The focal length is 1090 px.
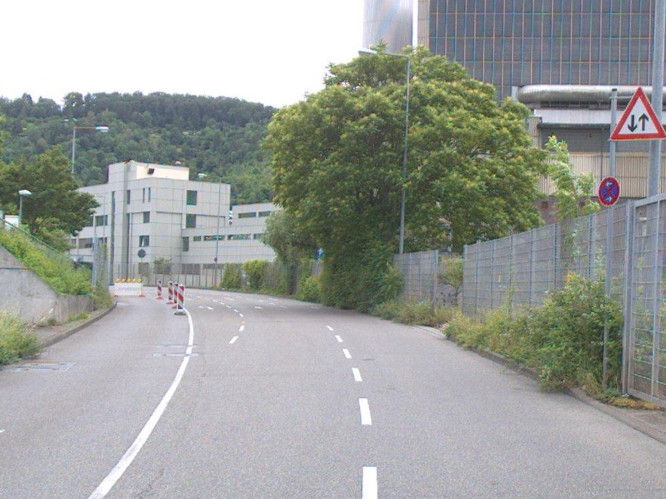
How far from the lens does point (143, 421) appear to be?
1273 cm

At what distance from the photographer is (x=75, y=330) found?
112 feet

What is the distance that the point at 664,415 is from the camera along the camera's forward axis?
13218mm

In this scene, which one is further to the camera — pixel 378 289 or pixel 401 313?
pixel 378 289

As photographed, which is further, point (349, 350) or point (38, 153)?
point (38, 153)

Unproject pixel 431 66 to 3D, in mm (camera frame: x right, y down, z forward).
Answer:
(5149, -9060, 56590)

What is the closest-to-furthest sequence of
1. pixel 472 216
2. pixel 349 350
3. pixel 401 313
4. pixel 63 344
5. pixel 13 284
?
pixel 349 350, pixel 63 344, pixel 13 284, pixel 401 313, pixel 472 216

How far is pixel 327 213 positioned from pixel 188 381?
37178mm

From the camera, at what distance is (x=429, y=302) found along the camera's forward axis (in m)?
40.4

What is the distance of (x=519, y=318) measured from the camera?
2258 cm

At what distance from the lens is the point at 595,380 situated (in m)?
15.3

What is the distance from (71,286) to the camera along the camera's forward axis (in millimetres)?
40652

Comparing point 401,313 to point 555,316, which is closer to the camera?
point 555,316

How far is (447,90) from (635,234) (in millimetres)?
37419

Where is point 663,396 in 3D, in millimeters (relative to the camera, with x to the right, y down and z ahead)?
(4174, 1770, 13435)

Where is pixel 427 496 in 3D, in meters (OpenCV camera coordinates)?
(0.71, 1.77, 8.11)

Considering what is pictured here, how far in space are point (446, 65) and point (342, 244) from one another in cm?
1103

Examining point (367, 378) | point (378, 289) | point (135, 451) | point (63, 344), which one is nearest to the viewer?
point (135, 451)

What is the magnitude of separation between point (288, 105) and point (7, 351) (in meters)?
38.0

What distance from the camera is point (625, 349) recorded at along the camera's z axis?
15.1 meters

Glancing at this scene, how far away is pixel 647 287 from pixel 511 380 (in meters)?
4.63

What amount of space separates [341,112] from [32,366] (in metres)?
30.2

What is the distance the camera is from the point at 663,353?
44.1 ft
